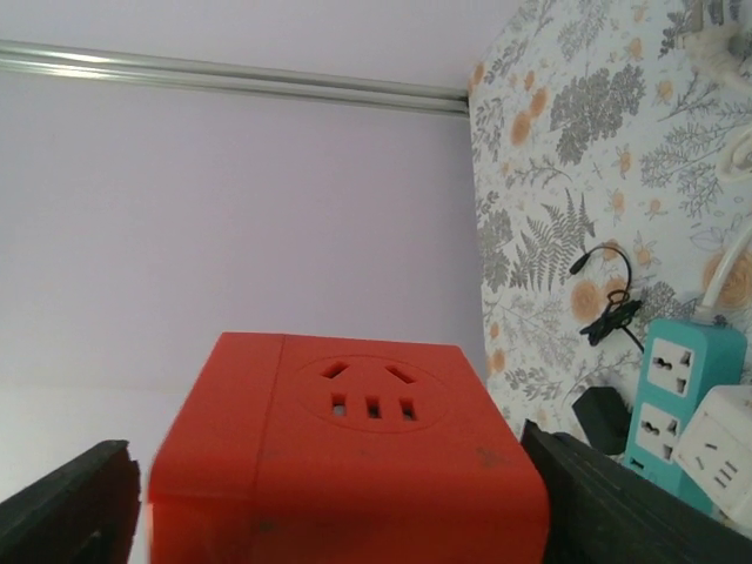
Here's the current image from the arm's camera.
Judging by the picture, is the gripper right of the power strip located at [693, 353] or left of it?

Left

Going by the photo, to move the power strip to where the red cube socket is, would you go right or left?

Left

robot gripper, avoid the red cube socket: which vertical image direction?

Down

Moving the red cube socket so it sits at the power strip: farther from the camera, or closer to the camera?

Farther

